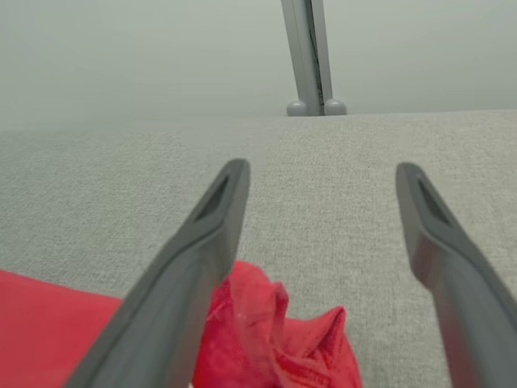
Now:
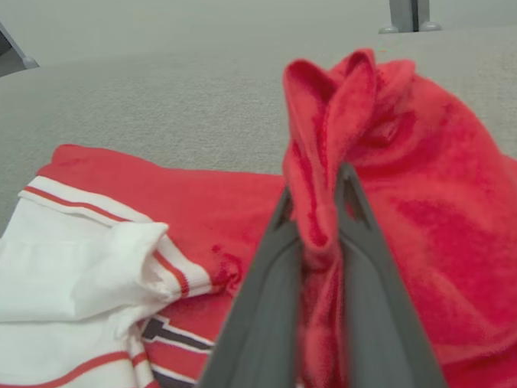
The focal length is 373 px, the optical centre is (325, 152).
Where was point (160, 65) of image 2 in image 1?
[42, 146]
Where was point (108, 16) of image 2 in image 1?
[12, 82]
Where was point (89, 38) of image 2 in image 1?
out of view
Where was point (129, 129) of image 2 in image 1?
out of view
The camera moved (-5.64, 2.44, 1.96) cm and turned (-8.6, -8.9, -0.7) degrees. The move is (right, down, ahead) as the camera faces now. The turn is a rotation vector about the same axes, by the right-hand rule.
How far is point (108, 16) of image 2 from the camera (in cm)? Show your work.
Same point in image 1: (12, 82)
Lens distortion: too large to triangulate
Depth ≈ 79.6 cm
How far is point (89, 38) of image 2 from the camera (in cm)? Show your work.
Same point in image 1: out of view, so can't triangulate
Depth ≈ 85.8 cm
